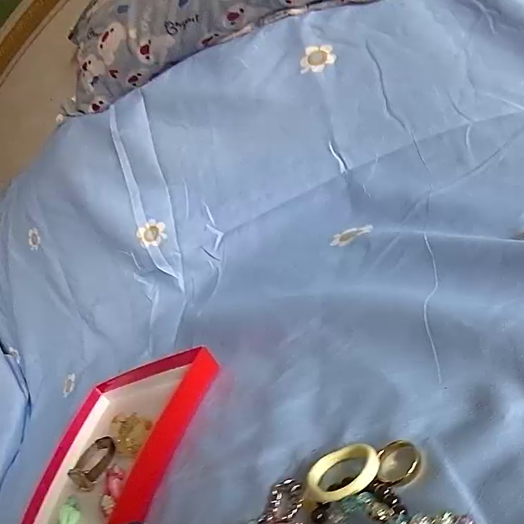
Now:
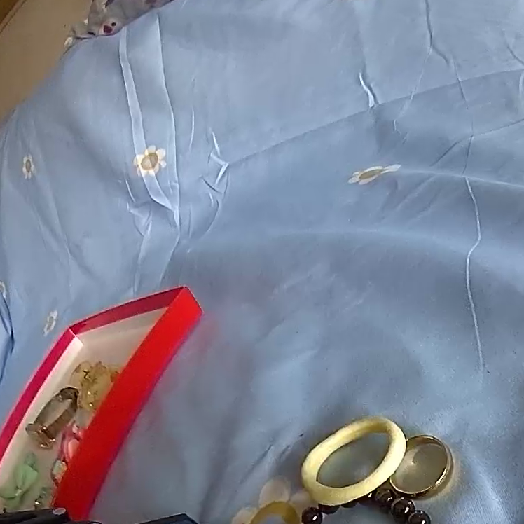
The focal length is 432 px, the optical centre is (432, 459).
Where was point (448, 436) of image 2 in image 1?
[419, 435]
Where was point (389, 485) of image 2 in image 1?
[377, 480]
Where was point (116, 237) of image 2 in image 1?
[126, 304]
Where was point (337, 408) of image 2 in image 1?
[339, 428]
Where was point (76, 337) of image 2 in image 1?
[102, 395]
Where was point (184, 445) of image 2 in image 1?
[220, 469]
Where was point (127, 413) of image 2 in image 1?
[165, 452]
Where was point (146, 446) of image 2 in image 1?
[185, 475]
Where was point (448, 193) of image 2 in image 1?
[412, 250]
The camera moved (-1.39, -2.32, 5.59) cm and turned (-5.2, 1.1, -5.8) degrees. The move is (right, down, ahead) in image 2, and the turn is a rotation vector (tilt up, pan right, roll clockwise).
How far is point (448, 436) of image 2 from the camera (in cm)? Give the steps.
In image 1: (419, 435)
Lens distortion: small
Corrected for the turn = (419, 435) rotated by (5.2, -1.1, 5.8) degrees = (415, 394)
Parallax in y = 394 - 436 = -42 px
Pixels from centre = 394 - 459 = -65 px
Depth = (focal length * move down - pixels from centre * move ahead) / parallax = (432 * (-2.32) - (-65) * 5.59) / (-42) = (-1002.24 - (-363.35)) / (-42) = -638.89 / (-42) = 15.2 cm
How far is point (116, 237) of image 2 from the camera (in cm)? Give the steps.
In image 1: (126, 304)
Lens distortion: too large to triangulate
Depth by eye: about 40.2 cm
